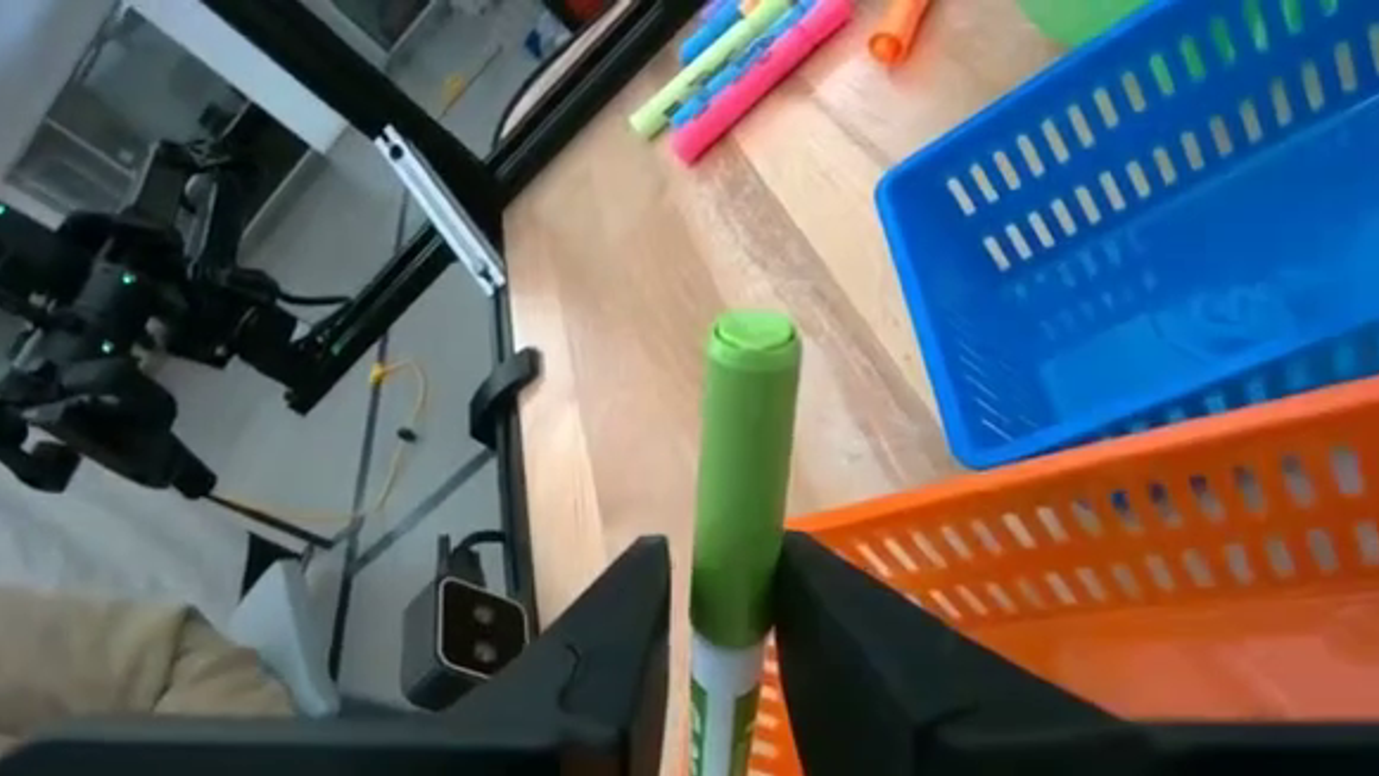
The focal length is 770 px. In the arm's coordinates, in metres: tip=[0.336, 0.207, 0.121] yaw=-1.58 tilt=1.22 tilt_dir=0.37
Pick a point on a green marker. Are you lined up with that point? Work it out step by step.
Green marker: at (744, 452)
Going straight down, the gripper lands at: (1068, 759)
Offset right in the image ≈ 0.020 m (measured parallel to the ground, though from here the point appears left of the landing spot)
Offset up in the image ≈ -0.001 m
Image right, in the arm's axes = (cos(yaw), sin(yaw)) = (cos(-1.58), sin(-1.58)) = (-0.009, -1.000)
Image up, in the arm's axes = (-sin(yaw), cos(yaw)) = (1.000, -0.009)
Move = offset right × image right + offset up × image up = 0.020 × (-0.009, -1.000) + (-0.001) × (1.000, -0.009) = (-0.001, -0.020) m
Goal = tip + move = (0.336, 0.207) + (-0.001, -0.020) = (0.335, 0.187) m
Length of the move = √((-0.001)² + (-0.020)²) = 0.02002 m
Lined up (within 0.02 m)? 0.02002 ≥ 0.02, so no
